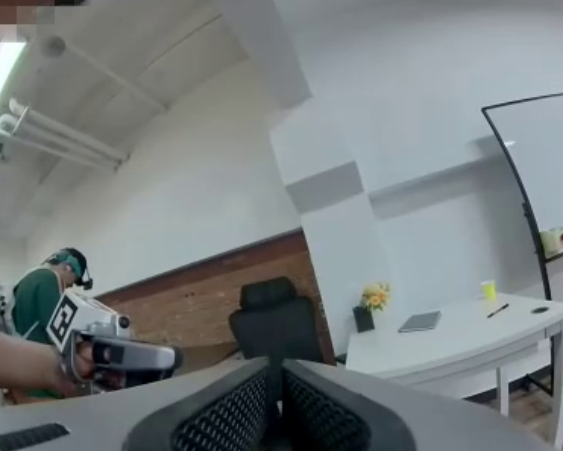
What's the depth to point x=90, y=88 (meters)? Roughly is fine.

1.52 meters

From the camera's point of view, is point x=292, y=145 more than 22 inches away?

Yes

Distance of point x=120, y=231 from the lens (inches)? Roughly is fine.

74 inches

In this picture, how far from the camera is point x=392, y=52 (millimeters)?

1363 millimeters

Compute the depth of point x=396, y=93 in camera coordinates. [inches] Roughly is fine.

51 inches

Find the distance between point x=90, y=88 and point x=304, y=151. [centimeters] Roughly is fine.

202 centimeters

